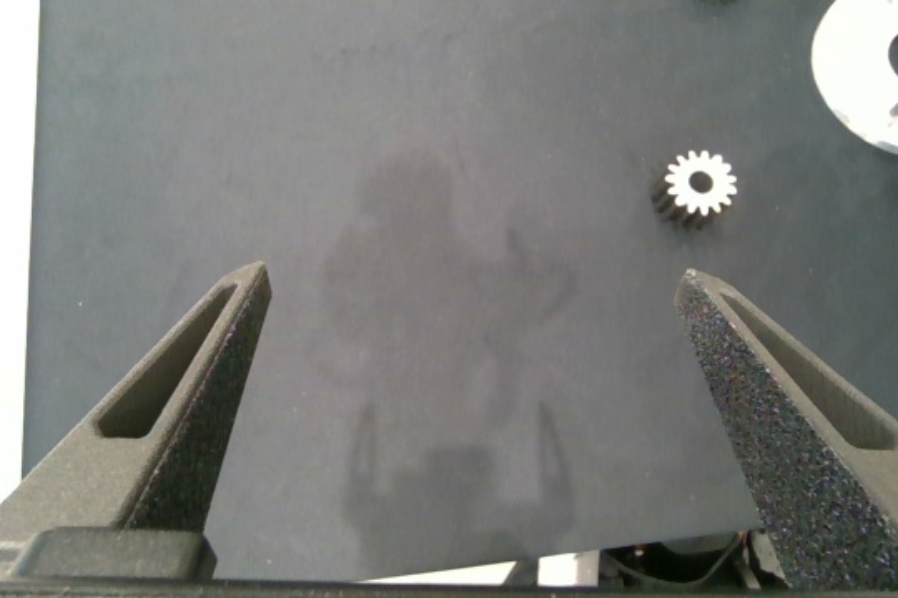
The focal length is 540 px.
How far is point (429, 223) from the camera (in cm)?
35.1
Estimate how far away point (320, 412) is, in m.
0.327
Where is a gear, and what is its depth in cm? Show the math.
Position in the image: (697, 190)
Endpoints: (682, 223), (713, 155)
Apparent size = √((713 − 682)² + (223 − 155)²) = 75 px
Physical size ≈ 4.5 cm
Distance = focal length × physical size / apparent size = 540 × 4.5 / 75 = 32.4 cm
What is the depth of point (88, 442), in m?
0.073
